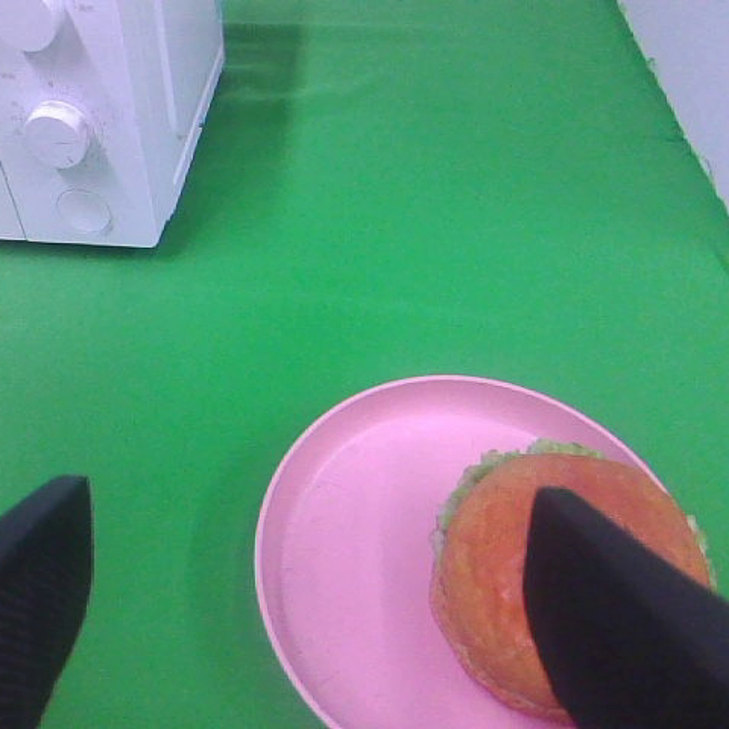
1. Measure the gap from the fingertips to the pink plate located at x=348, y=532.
257 mm.
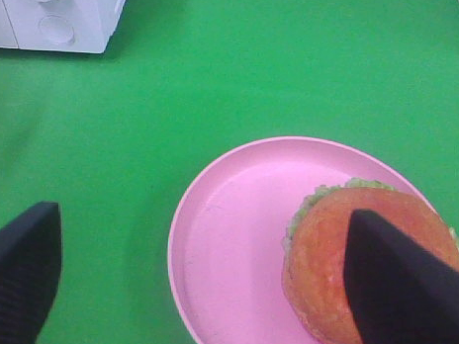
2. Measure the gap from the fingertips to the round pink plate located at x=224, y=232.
258 mm.
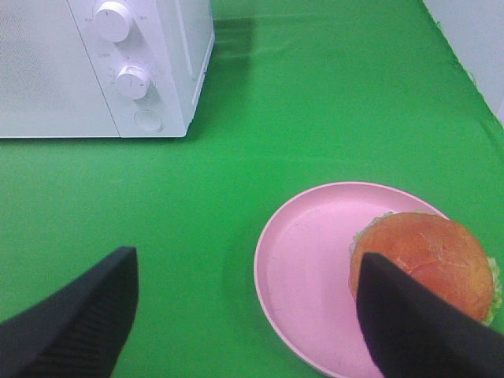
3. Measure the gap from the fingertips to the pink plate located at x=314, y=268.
286 mm.
